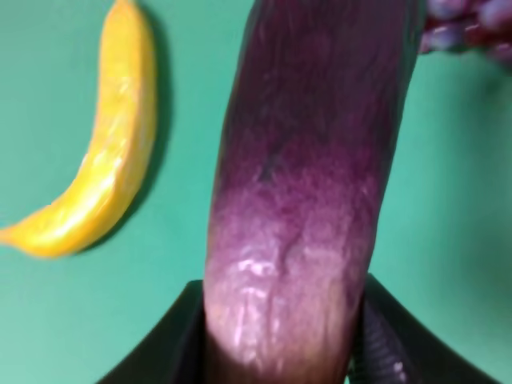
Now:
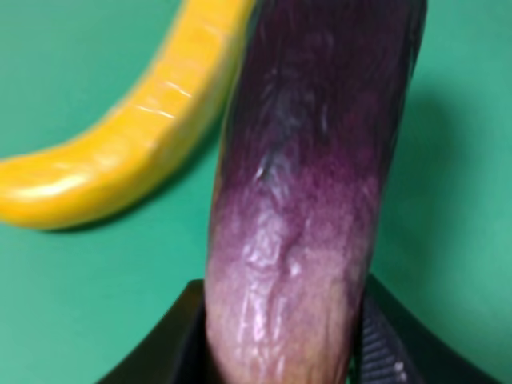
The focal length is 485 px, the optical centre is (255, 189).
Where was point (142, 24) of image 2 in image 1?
[85, 84]
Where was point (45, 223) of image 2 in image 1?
[63, 251]
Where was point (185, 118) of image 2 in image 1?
[130, 154]
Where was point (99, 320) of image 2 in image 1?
[119, 301]
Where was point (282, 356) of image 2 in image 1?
moved
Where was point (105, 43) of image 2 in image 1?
[64, 107]
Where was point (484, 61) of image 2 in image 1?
hidden
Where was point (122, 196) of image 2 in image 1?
[106, 219]
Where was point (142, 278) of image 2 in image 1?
[138, 268]
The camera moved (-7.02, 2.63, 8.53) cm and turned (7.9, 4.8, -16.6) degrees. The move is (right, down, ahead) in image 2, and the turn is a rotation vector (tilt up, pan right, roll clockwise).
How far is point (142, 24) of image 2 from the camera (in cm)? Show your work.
Same point in image 1: (85, 84)
Lens distortion: small
With the camera's turn undone = (85, 84) rotated by (-7.9, -4.8, 16.6) degrees = (72, 100)
Disparity in y = 100 - 24 = 76 px
Pixels from centre = 100 - 189 = -89 px
Depth = (focal length · move down - pixels from centre · move ahead) / disparity = (485 · 2.63 - (-89) · 8.53) / 76 = (1275.55 - (-759.17)) / 76 = 2034.72 / 76 = 26.8 cm
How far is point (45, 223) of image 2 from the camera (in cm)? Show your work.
Same point in image 1: (63, 251)
Lens distortion: small
With the camera's turn undone = (63, 251) rotated by (-7.9, -4.8, 16.6) degrees = (-10, 256)
Disparity in x = -10 - 45 = -55 px
Pixels from centre = -10 - 255 = -265 px
Depth = (focal length · move right - pixels from centre · move ahead) / disparity = (485 · (-7.02) - (-265) · 8.53) / (-55) = (-3404.7 - (-2260.45)) / (-55) = -1144.25 / (-55) = 20.8 cm
